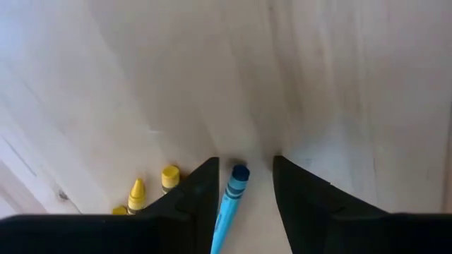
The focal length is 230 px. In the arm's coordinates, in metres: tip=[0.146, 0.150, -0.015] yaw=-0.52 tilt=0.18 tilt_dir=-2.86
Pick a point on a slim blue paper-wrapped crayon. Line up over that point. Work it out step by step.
Slim blue paper-wrapped crayon: pixel (232, 201)
Going straight down, the gripper lands at: (248, 168)
Gap right in the image: about -0.007 m
Gap up in the image: about -0.014 m
Image right, in the arm's axes = (cos(yaw), sin(yaw)) = (cos(-0.52), sin(-0.52)) = (0.868, -0.497)
Image up, in the arm's axes = (-sin(yaw), cos(yaw)) = (0.497, 0.868)
Move = gap right * image right + gap up * image up = -0.007 * (0.868, -0.497) + (-0.014) * (0.497, 0.868) = (-0.013, -0.009) m
Target = tip + move = (0.146, 0.150) + (-0.013, -0.009) = (0.133, 0.141) m
Distance to move = sqrt((-0.013)^2 + (-0.009)^2) = 0.016 m
Lined up already (within 0.02 m)? 0.016 < 0.02, so yes
